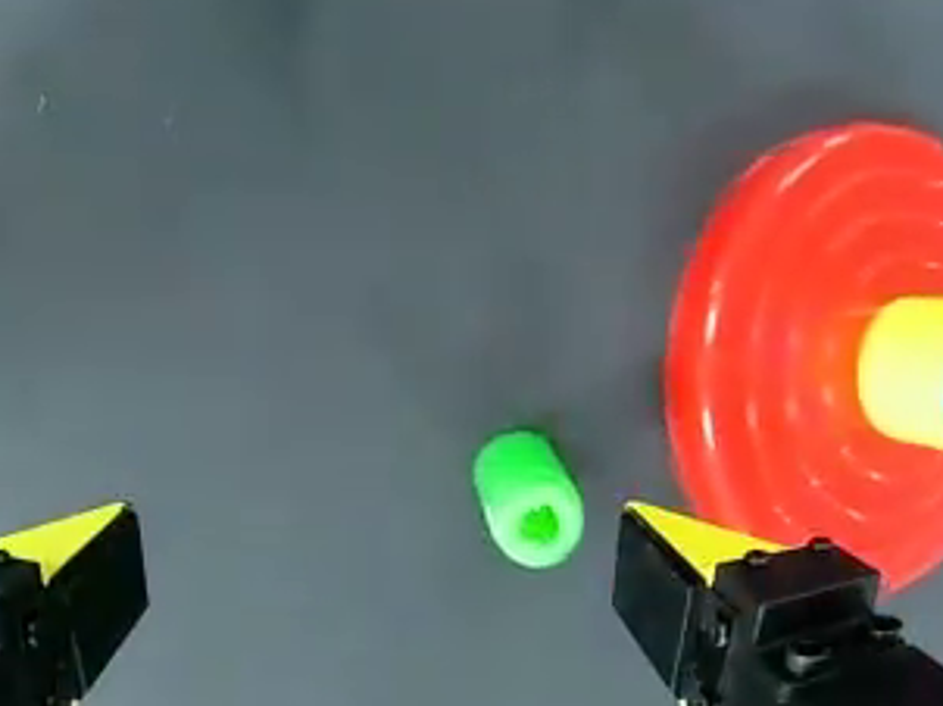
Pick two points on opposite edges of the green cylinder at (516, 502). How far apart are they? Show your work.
True span ≈ 2.4 cm
Edge pixels: (483, 511), (577, 487)
Span in the image = √((577 - 483)² + (511 - 487)²) = 97 px
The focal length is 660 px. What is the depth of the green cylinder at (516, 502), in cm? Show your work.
Depth = focal length · true span / span in the image = 660 · 2.4 / 97 = 16.3 cm
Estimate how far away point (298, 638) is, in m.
0.21
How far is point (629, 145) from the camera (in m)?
0.20
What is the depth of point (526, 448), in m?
0.19
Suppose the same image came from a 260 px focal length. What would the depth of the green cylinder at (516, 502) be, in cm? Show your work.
Depth = focal length · true span / span in the image = 260 · 2.4 / 97 = 6.4 cm
